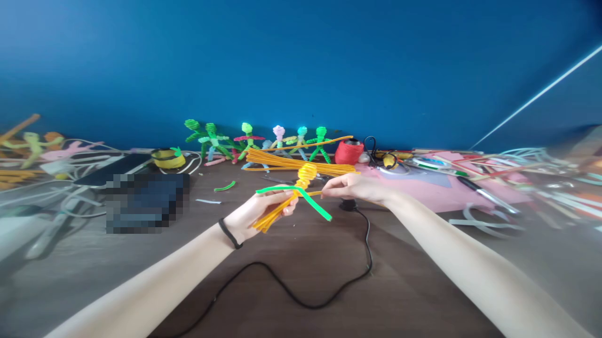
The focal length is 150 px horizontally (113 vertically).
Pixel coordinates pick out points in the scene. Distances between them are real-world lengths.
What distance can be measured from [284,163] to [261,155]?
69 millimetres

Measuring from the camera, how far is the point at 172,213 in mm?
283

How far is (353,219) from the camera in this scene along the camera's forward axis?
0.285m

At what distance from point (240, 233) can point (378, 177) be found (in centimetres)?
36.1

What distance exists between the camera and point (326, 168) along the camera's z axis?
41.8 cm

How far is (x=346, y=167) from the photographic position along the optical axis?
1.361 feet

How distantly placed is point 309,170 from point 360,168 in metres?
0.276

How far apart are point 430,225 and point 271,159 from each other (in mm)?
352

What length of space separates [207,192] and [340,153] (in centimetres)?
35.6

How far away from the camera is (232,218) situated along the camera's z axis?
19.5cm

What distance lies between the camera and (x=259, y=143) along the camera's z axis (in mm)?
432

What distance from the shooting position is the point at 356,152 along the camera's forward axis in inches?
15.68

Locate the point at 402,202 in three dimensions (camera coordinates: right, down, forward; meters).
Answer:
(0.155, 0.062, 0.218)

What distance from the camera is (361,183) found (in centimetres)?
25.1

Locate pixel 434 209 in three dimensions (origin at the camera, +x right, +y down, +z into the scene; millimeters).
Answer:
(300, 111, 325)

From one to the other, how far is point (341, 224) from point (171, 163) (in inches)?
16.96

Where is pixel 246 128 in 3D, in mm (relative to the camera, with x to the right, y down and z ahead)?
(-125, -144, 384)

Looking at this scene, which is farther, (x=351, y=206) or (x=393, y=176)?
(x=393, y=176)

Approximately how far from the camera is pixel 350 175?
27.1 cm
